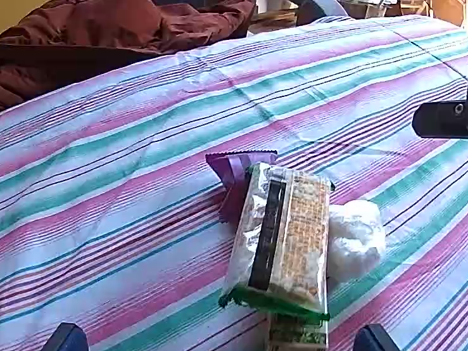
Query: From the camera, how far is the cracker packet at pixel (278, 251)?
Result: about 8.0 in
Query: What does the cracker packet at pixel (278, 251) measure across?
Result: about 2.0 in
